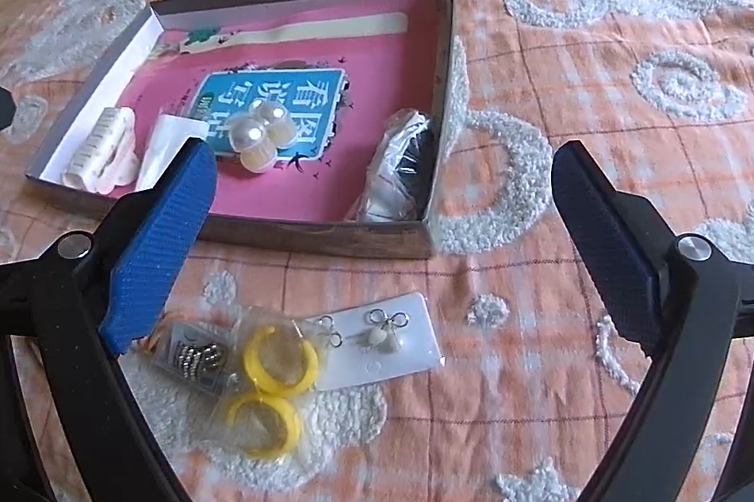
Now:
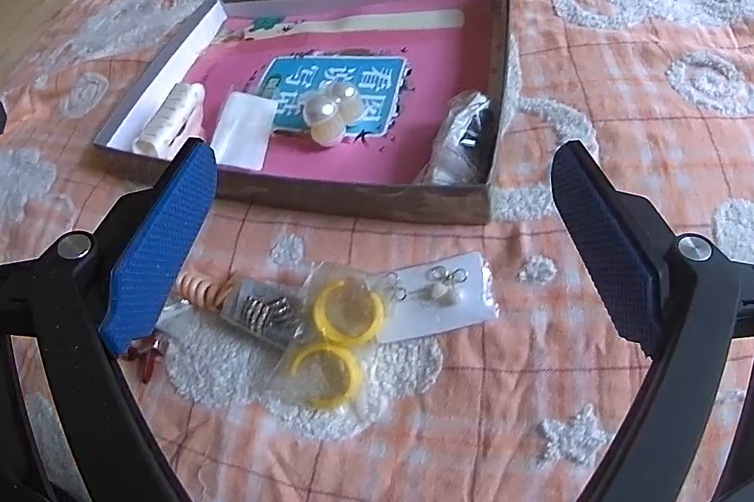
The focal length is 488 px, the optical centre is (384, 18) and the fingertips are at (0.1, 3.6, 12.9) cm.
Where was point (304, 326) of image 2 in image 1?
[238, 374]
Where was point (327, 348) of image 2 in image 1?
[261, 399]
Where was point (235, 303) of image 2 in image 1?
[168, 347]
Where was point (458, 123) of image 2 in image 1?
[394, 148]
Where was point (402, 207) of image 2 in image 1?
[334, 243]
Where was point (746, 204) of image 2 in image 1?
[725, 225]
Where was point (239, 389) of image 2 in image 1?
[179, 436]
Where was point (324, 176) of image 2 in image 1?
[246, 213]
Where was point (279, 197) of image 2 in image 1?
[209, 230]
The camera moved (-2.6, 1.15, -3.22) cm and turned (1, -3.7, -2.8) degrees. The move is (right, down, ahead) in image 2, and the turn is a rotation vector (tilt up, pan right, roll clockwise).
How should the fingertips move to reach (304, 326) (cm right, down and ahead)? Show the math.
Same point in image 1: (238, 374)
Lens distortion: too large to triangulate
Estimated depth ≈ 21.2 cm
Right of the camera ≈ -4.1 cm
Down from the camera ≈ 15.9 cm
From the fingertips = (right, down, depth) − fingertips = (-4.1, 15.9, 21.2) − (0.1, 3.6, 12.9) = (-4.2, 12.3, 8.3) cm
Between the fingers? no
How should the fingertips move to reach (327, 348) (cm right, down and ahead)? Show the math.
Same point in image 1: (261, 399)
Lens distortion: too large to triangulate
Estimated depth ≈ 20.0 cm
Right of the camera ≈ -2.8 cm
Down from the camera ≈ 16.4 cm
From the fingertips = (right, down, depth) − fingertips = (-2.8, 16.4, 20.0) − (0.1, 3.6, 12.9) = (-2.9, 12.8, 7.1) cm
Between the fingers? no
